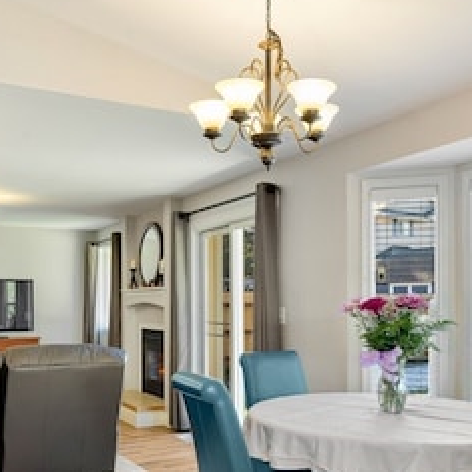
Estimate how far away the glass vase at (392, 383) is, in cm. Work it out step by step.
Opposite edges: (392, 354), (392, 413)
Physical size ~ 26.8 cm
Size in pixels = 413 - 354 = 59 px
Focal length ~ 610 px
Depth = focal length * physical size / size in pixels = 610 * 26.8 / 59 = 277.1 cm
